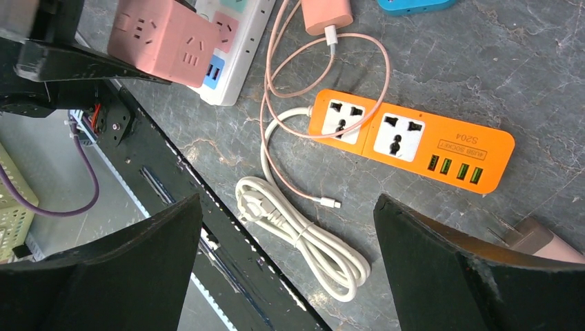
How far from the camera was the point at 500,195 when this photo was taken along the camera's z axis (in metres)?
0.243

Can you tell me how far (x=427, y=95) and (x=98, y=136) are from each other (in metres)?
0.490

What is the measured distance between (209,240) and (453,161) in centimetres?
31.3

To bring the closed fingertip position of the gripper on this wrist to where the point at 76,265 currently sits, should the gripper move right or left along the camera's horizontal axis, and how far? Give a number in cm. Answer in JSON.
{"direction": "left", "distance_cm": 4.5}

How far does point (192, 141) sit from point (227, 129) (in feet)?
0.202

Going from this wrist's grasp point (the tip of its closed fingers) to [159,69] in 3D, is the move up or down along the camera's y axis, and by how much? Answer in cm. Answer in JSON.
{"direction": "up", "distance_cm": 9.4}

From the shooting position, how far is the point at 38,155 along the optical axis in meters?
0.591

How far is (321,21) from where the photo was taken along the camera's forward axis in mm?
264

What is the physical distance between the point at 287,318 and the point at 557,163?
1.023ft

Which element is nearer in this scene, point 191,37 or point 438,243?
point 438,243

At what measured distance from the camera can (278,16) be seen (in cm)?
29.4

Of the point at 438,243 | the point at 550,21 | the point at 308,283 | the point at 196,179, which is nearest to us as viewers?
the point at 438,243

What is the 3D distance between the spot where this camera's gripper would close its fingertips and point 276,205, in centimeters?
17.0

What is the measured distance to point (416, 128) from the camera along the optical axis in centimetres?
23.8

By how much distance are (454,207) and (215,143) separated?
10.76 inches

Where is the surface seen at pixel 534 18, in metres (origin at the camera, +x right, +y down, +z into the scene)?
(0.179, -0.109, 0.218)

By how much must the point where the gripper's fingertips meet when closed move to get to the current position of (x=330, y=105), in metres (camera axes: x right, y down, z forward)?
(0.037, -0.072, 0.119)

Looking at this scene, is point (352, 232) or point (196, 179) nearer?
point (352, 232)

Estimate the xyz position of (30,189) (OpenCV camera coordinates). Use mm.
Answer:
(-550, 49, 624)

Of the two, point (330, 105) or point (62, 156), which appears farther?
point (62, 156)

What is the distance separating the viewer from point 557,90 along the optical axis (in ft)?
0.715

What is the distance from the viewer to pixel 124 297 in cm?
7.9

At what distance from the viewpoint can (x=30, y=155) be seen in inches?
23.92

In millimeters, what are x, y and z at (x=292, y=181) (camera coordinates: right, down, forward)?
(2, 17, 333)

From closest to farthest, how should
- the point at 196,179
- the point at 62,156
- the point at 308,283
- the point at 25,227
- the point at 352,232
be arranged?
the point at 352,232 → the point at 308,283 → the point at 196,179 → the point at 62,156 → the point at 25,227

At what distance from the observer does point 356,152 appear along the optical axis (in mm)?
261

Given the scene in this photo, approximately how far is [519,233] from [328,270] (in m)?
0.162
